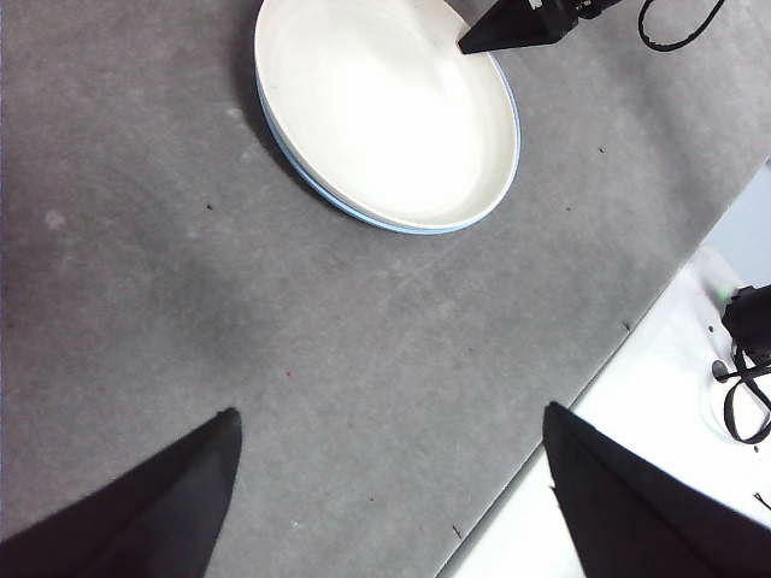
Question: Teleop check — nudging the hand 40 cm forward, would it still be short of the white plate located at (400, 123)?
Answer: no

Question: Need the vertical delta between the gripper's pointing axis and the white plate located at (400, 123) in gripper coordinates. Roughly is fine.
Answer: 4 cm up

